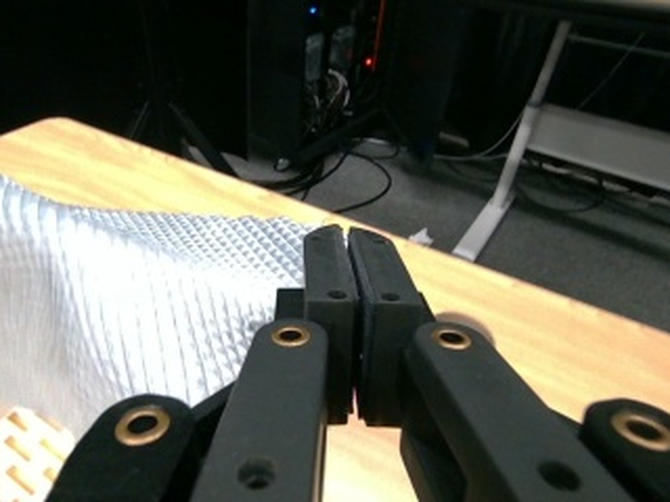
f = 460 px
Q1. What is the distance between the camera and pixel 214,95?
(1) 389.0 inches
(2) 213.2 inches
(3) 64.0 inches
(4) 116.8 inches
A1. 3

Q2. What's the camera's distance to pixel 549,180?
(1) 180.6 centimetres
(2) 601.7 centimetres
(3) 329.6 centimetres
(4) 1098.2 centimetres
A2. 1

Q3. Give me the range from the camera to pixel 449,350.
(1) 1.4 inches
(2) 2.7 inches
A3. 2

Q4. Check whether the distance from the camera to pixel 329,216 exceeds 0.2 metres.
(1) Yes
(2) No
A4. 1

